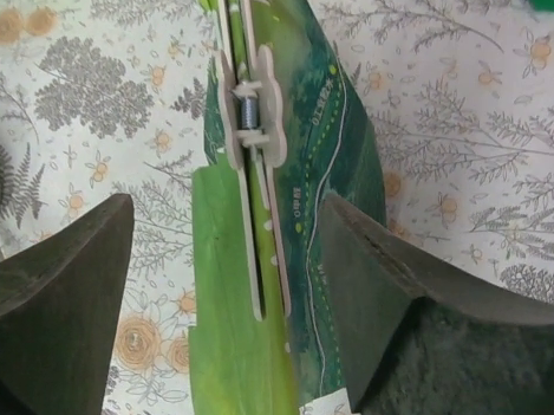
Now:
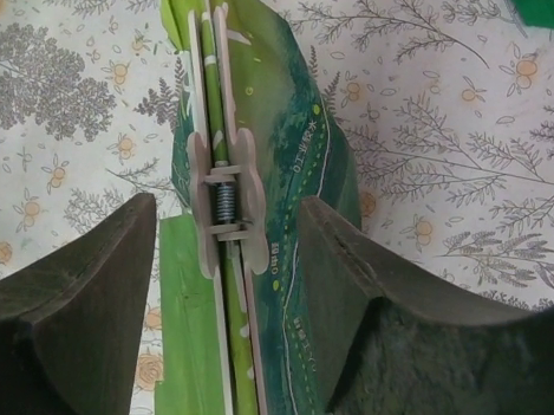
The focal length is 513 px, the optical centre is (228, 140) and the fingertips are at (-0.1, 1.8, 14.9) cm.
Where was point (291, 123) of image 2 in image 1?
[308, 79]
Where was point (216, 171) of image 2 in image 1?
[240, 87]
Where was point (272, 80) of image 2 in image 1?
[290, 39]
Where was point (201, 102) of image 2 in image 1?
[226, 40]
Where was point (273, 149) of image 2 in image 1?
[292, 101]
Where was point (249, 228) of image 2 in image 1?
[270, 131]
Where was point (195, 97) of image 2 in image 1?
[222, 40]
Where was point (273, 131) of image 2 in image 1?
[292, 85]
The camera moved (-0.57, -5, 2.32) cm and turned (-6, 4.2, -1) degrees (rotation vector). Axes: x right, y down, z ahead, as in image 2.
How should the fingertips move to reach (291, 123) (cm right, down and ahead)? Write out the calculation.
Match in image 1: (308, 79)
Lens distortion: small
With the camera's turn undone = (308, 79) rotated by (6, -4.2, 1) degrees = (272, 26)
Shift in y = 26 - 123 = -97 px
Pixels from centre = 26 - 140 = -114 px
Depth = (focal length * move down - pixels from centre * move ahead) / shift = (513 * (-5) - (-114) * 2.32) / (-97) = (-2565 - (-264.48)) / (-97) = -2300.52 / (-97) = 23.7 cm
Right of the camera = (x - centre x) * depth / focal length = (291 - 228) * 23.7 / 513 = 2.9 cm
Down from the camera = (y - centre y) * depth / focal length = (123 - 140) * 23.7 / 513 = -0.8 cm
From the fingertips = (right, down, depth) - fingertips = (2.9, -0.8, 23.7) - (-0.1, 1.8, 14.9) = (3.0, -2.6, 8.8) cm
Between the fingers? no
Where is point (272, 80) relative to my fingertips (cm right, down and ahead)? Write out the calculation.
Match in image 1: (290, 39)
Lens distortion: small
With the camera's turn undone = (290, 39) rotated by (6, -4.2, 1) degrees = (255, -17)
Shift in y = -17 - 80 = -97 px
Pixels from centre = -17 - 140 = -157 px
Depth = (focal length * move down - pixels from centre * move ahead) / shift = (513 * (-5) - (-157) * 2.32) / (-97) = (-2565 - (-364.24)) / (-97) = -2200.76 / (-97) = 22.7 cm
Right of the camera = (x - centre x) * depth / focal length = (272 - 228) * 22.7 / 513 = 1.9 cm
Down from the camera = (y - centre y) * depth / focal length = (80 - 140) * 22.7 / 513 = -2.7 cm
From the fingertips = (right, down, depth) - fingertips = (1.9, -2.7, 22.7) - (-0.1, 1.8, 14.9) = (2.0, -4.5, 7.8) cm
Between the fingers? no
